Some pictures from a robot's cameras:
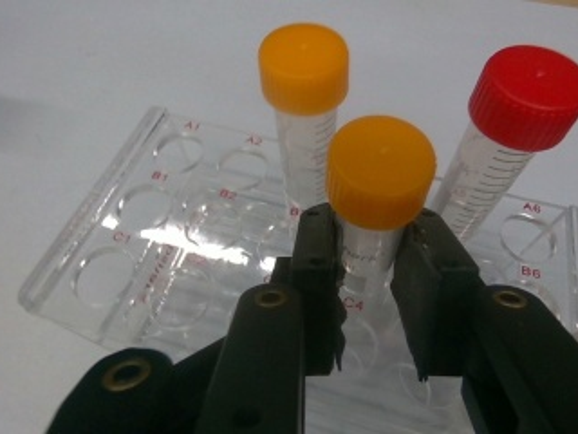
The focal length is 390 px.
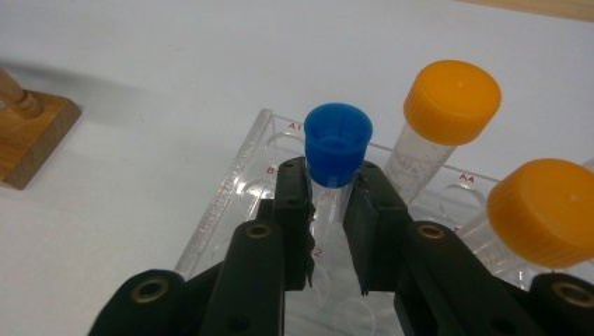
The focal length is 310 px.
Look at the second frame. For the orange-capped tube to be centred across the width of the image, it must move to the left.
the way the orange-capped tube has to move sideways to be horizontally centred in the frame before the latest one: left.
